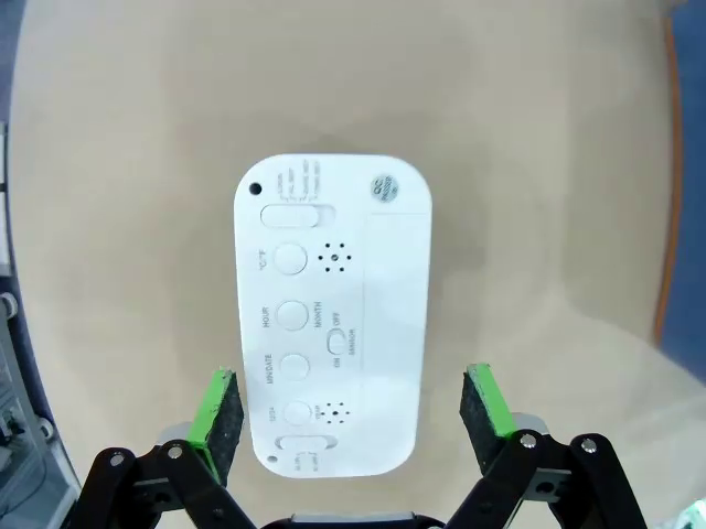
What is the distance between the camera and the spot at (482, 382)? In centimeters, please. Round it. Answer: 13 cm
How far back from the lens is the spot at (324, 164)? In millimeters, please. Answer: 131 mm
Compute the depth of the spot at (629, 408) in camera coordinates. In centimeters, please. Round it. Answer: 24 cm
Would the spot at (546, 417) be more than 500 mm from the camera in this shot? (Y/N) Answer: N
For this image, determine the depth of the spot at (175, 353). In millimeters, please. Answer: 192 mm
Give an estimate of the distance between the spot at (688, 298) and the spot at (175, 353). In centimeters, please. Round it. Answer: 30 cm
